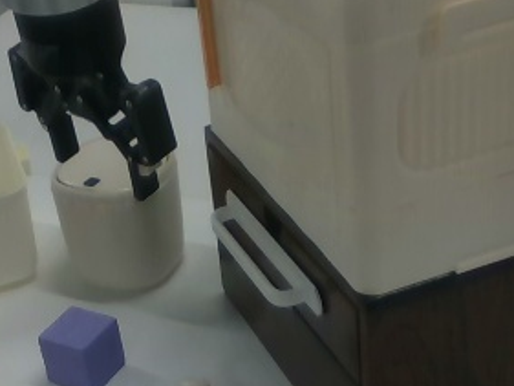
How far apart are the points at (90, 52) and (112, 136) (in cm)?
6.9
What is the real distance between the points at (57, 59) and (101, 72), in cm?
3.3
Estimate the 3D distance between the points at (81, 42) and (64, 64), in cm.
2.1
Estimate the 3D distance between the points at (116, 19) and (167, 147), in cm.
10.0
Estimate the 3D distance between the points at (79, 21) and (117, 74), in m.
0.06
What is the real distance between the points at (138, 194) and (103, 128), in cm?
6.3
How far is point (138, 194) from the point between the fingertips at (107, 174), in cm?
4.8
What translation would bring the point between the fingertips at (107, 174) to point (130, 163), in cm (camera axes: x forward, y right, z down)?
-5.5, 2.0, -0.4
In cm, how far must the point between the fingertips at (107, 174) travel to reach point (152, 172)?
6.1
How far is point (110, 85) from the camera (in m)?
0.79
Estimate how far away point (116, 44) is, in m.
0.79
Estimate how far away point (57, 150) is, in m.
0.90
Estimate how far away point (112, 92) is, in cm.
79.6
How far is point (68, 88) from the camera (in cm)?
82.7
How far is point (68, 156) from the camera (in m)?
0.91
